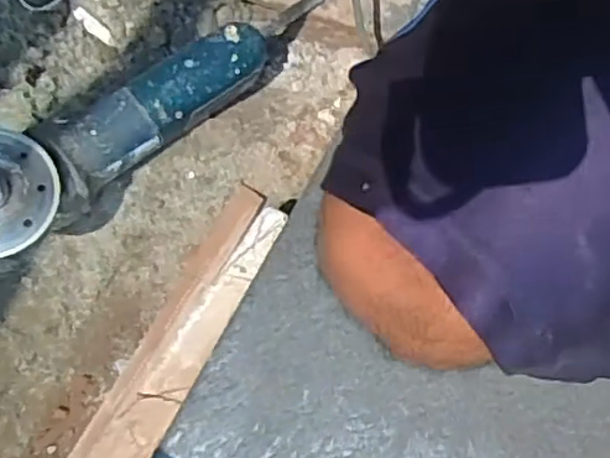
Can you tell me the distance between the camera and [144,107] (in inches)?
22.74

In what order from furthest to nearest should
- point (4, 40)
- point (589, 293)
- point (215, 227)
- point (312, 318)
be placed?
point (4, 40), point (215, 227), point (312, 318), point (589, 293)

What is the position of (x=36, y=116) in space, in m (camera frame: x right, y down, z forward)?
(-0.231, -0.098, 0.635)

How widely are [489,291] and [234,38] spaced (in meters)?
0.456

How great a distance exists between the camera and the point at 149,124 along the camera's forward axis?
1.896 feet

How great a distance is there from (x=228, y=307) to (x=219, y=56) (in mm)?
209

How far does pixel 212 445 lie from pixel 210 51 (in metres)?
0.311

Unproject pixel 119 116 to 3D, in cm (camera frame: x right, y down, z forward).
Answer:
(-14.6, -8.9, 57.3)

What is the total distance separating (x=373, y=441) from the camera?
1.674 feet

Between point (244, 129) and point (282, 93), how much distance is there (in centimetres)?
5.5

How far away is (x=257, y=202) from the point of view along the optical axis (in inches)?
24.50

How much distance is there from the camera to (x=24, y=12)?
0.712m

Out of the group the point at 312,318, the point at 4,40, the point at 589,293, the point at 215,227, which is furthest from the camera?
the point at 4,40

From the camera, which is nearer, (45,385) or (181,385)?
(181,385)

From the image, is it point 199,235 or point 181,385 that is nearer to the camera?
point 181,385

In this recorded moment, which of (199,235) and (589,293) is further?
(199,235)

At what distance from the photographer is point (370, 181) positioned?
0.697ft

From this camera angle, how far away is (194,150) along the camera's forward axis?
629 mm

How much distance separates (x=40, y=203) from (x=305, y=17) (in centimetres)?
27.3

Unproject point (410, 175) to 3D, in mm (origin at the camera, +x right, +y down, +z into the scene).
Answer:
(31, -16, 205)

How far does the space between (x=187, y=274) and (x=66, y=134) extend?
15.3 cm

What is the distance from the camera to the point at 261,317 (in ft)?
1.763

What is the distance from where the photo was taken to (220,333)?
21.32 inches
